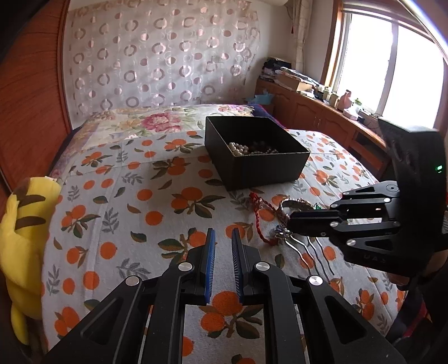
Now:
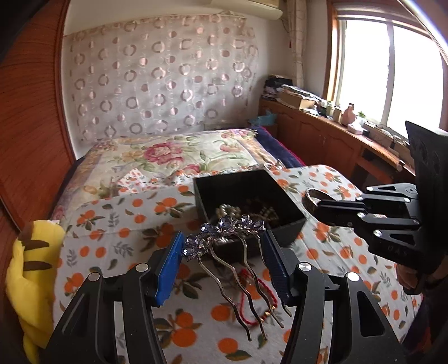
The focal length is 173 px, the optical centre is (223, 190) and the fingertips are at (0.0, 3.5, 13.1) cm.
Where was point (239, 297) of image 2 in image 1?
[253, 217]
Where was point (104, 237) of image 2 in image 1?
[112, 170]
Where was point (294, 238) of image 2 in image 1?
[298, 176]
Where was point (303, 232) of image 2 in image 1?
[304, 174]
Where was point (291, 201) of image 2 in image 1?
[295, 140]
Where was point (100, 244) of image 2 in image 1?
[106, 176]
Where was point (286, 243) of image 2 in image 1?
[291, 178]
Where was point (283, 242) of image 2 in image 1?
[288, 176]
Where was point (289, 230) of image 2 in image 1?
[295, 158]
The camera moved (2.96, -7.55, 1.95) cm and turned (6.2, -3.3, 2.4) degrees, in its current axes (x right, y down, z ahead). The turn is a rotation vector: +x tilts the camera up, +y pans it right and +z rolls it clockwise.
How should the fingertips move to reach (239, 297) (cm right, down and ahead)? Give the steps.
Same point in image 1: (253, 217)
Lens distortion: too large to triangulate
Depth by eye ~ 17.8 cm
Right of the camera ~ 1.9 cm
Down from the camera ~ 12.8 cm
Offset = (right, down, depth) - fingertips = (1.9, 12.8, 17.8) - (0.0, 3.5, 13.1) = (1.9, 9.3, 4.7) cm
Between the fingers? no
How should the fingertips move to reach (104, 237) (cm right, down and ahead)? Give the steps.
Same point in image 1: (112, 170)
Lens distortion: too large to triangulate
Depth by eye ~ 22.6 cm
Right of the camera ~ -19.5 cm
Down from the camera ~ 7.6 cm
Offset = (right, down, depth) - fingertips = (-19.5, 7.6, 22.6) - (0.0, 3.5, 13.1) = (-19.5, 4.1, 9.5) cm
Between the fingers? no
